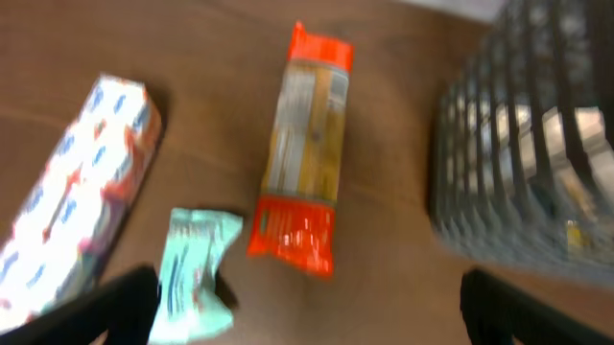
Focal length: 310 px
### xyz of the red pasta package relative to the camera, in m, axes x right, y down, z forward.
(-0.012, 0.031, 0.336)

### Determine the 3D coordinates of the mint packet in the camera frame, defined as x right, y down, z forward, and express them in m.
(-0.100, 0.124, 0.268)

